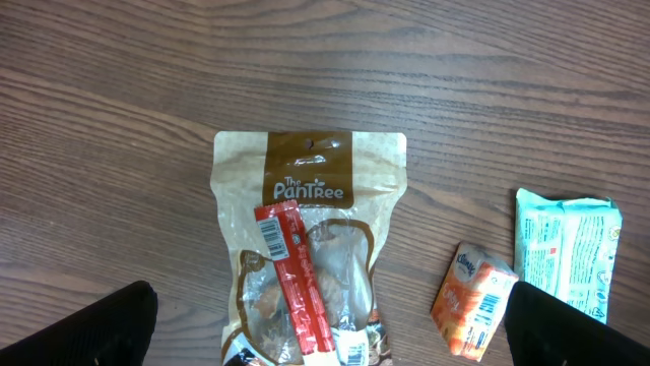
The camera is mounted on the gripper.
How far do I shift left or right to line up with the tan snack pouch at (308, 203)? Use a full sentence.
The horizontal offset in the image from the tool tip to the tan snack pouch at (308, 203) is 0.5 inches to the left.
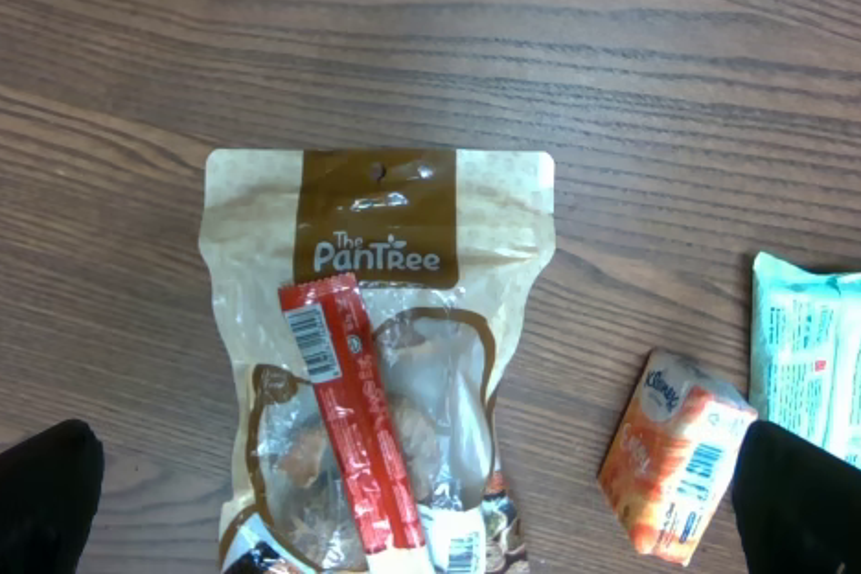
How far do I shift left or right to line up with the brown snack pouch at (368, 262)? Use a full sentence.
The horizontal offset in the image from the tool tip to the brown snack pouch at (368, 262) is 0.6 inches to the left.
